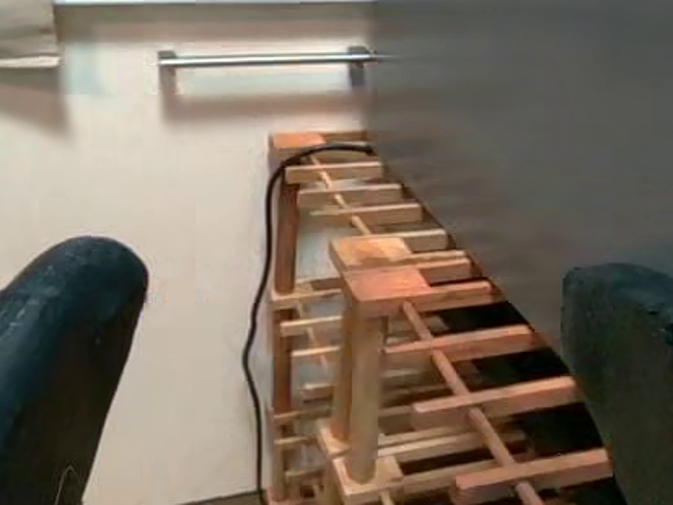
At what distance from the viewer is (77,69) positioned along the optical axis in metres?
0.565

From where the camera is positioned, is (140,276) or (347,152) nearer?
(140,276)

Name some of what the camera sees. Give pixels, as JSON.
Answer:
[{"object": "wooden wine rack", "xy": [413, 372]}]

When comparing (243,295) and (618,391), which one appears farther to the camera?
(243,295)

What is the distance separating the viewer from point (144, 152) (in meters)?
0.628

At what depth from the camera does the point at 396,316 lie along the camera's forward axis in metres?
0.461

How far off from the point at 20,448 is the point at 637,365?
0.233 ft

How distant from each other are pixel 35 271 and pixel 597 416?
7.9 cm

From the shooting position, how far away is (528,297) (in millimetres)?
410

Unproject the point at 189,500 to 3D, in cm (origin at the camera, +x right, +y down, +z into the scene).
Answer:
(-20.5, 34.6, 92.8)

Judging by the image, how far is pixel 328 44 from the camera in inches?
24.93

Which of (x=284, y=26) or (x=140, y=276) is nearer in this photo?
(x=140, y=276)

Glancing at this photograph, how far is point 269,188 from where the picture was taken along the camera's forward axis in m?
0.655

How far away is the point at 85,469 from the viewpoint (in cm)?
8.2

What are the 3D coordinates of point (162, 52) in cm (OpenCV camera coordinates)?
(-15.6, -17.8, 57.3)

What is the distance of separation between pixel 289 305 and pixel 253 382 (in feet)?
0.428

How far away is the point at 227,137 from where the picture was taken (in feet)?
2.120
